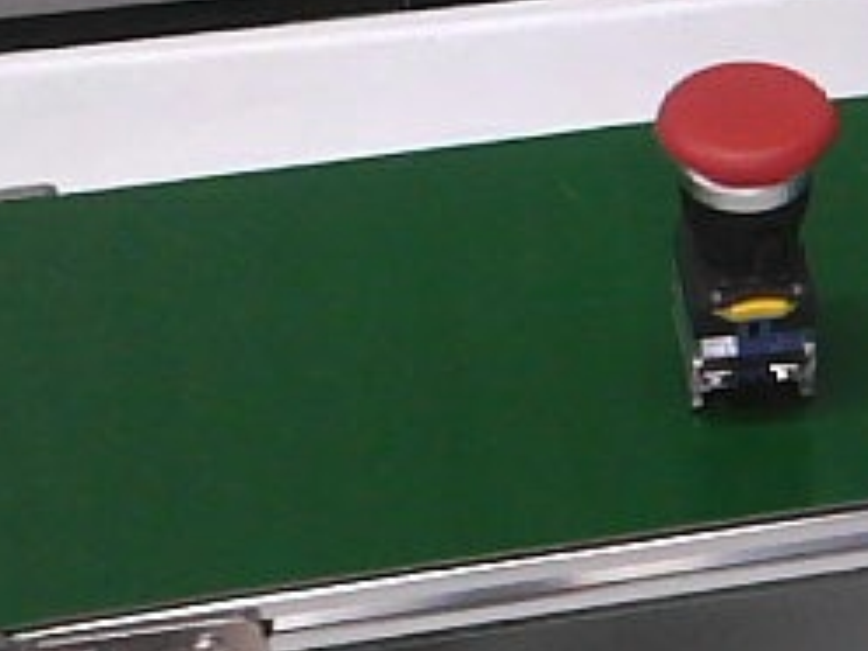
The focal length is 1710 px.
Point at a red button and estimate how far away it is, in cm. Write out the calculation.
Location: (743, 124)
Opposite edges: (656, 126), (838, 126)
Span in the image = 838 − 656 = 182 px
Actual span ≈ 3.7 cm
Depth = focal length × actual span ÷ span in the image = 1710 × 3.7 ÷ 182 = 34.8 cm
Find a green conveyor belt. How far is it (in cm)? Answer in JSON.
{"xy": [12, 414], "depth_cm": 41.2}
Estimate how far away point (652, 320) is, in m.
0.426
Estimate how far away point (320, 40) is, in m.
0.636
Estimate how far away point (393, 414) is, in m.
0.407
